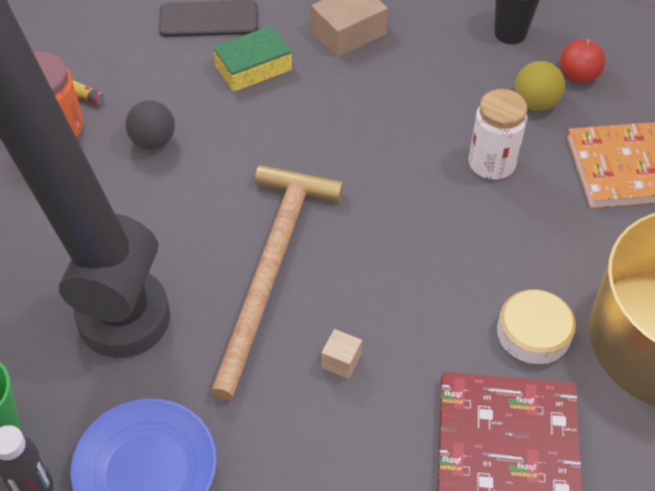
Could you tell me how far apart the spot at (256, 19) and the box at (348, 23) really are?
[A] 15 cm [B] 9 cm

[A]

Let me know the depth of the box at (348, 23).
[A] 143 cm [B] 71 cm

[A]

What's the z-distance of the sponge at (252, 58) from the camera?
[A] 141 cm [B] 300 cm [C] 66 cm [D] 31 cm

[A]

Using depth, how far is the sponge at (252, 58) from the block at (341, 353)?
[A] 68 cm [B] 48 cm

[B]

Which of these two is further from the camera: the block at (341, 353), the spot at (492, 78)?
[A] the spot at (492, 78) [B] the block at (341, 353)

[A]

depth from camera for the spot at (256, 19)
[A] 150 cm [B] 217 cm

[A]

